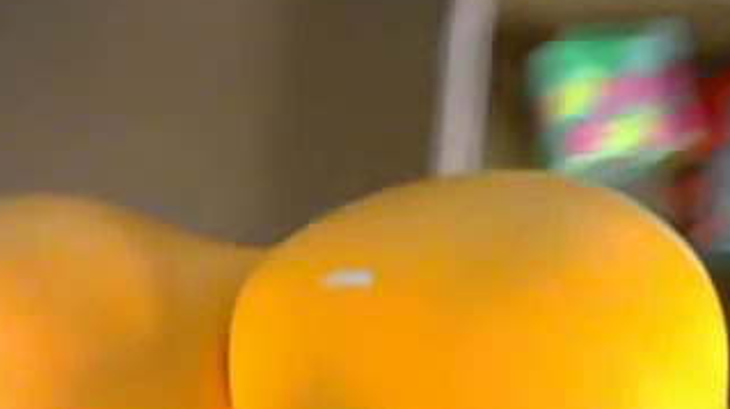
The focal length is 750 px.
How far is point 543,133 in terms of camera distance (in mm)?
334

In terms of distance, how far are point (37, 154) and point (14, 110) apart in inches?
0.97

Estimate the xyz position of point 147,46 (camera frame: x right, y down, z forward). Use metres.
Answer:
(-0.104, -0.077, 0.393)

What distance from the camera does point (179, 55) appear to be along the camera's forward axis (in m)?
0.392

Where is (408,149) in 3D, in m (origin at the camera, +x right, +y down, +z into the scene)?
(0.023, -0.028, 0.379)

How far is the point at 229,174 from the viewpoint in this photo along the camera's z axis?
37.8cm

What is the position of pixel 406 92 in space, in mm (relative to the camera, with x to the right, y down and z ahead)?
(22, -57, 386)

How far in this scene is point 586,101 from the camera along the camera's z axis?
324mm

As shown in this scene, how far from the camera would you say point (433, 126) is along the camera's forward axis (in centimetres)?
38.1

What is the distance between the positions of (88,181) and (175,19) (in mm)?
91

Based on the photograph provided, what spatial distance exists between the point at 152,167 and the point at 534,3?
0.644 ft

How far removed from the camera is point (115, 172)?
37.9cm

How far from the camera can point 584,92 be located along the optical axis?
325 mm

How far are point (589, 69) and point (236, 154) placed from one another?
0.174 m

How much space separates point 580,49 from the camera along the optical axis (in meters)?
0.330

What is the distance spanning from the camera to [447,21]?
1.294 ft
